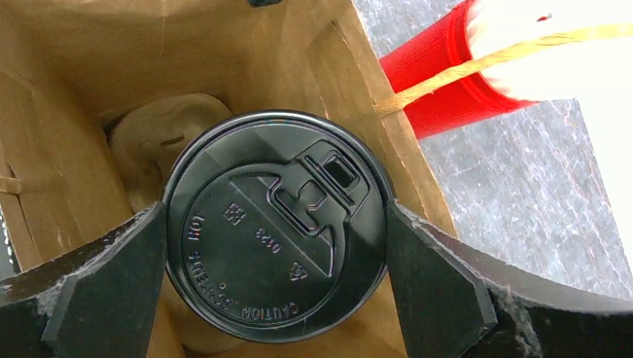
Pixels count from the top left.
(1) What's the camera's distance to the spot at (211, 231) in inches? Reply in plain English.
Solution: 5.8 inches from the camera.
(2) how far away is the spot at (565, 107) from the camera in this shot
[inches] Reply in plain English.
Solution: It's roughly 24.0 inches from the lens.
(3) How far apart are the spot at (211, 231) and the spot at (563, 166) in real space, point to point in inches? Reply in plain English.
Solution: Around 22.9 inches.
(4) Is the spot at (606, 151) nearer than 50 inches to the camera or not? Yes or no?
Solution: yes
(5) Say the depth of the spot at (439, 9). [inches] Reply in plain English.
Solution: Estimated at 21.2 inches.
